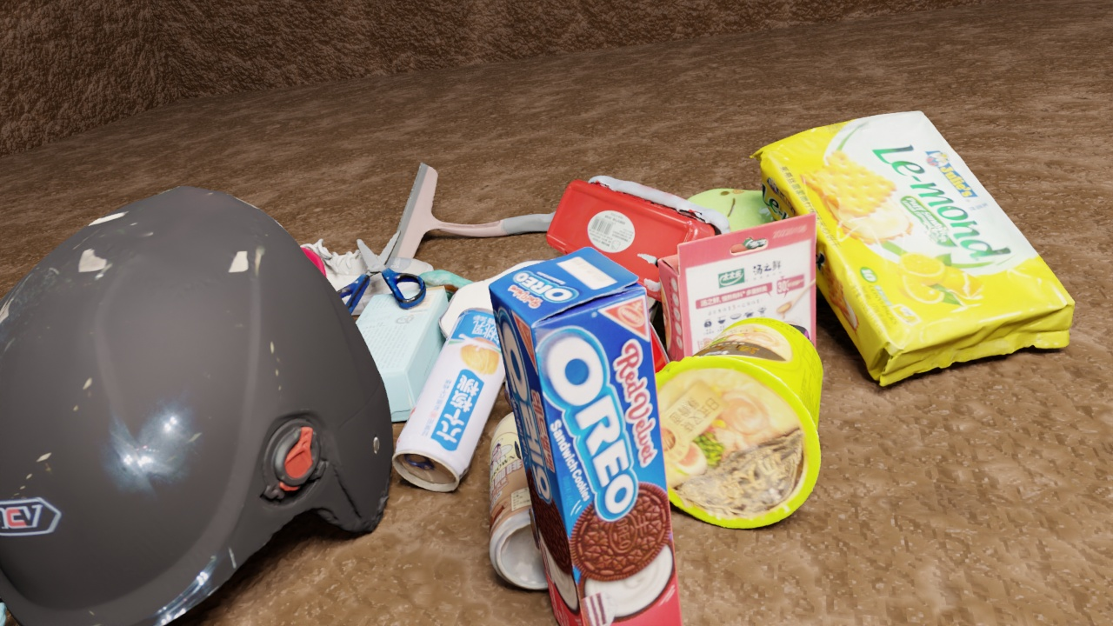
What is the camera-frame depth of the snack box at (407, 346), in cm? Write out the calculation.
Edge pixels: (391, 294), (392, 421)
Real span across the view ~ 11.4 cm
Span in pixels = sqrt((392 - 391)**2 + (421 - 294)**2) = 127 px
Focal length ~ 800 px
Depth = focal length * real span / span in pixels = 800 * 11.4 / 127 = 71.8 cm
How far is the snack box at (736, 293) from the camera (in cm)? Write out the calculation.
Edge pixels: (660, 283), (815, 283)
Real span across the view ~ 12.2 cm
Span in pixels = 815 - 660 = 155 px
Depth = focal length * real span / span in pixels = 800 * 12.2 / 155 = 63.0 cm
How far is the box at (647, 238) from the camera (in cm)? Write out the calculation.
Edge pixels: (546, 231), (728, 223)
Real span across the view ~ 16.8 cm
Span in pixels = sqrt((728 - 546)**2 + (231 - 223)**2) = 182 px
Depth = focal length * real span / span in pixels = 800 * 16.8 / 182 = 73.8 cm
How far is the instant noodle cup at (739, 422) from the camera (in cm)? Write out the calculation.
Edge pixels: (741, 320), (741, 528)
Real span across the view ~ 13.6 cm
Span in pixels = 528 - 320 = 208 px
Depth = focal length * real span / span in pixels = 800 * 13.6 / 208 = 52.3 cm
